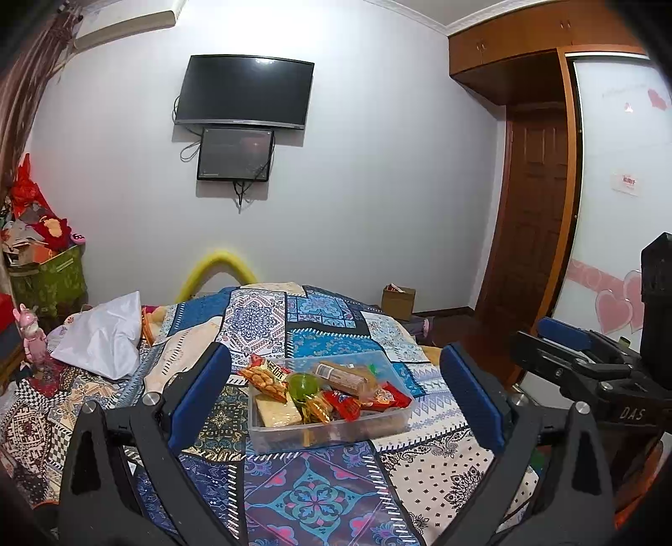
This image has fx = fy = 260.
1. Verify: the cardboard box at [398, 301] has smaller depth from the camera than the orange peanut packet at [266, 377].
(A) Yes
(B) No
(B)
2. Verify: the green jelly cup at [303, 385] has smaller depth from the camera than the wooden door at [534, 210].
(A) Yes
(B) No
(A)
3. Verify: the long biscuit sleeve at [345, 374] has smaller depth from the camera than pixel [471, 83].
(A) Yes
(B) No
(A)
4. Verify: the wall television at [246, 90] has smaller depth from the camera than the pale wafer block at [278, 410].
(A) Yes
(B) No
(B)
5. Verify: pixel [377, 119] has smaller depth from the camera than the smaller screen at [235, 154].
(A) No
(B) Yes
(A)
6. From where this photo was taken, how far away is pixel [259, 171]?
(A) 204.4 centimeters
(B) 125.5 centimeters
(B)
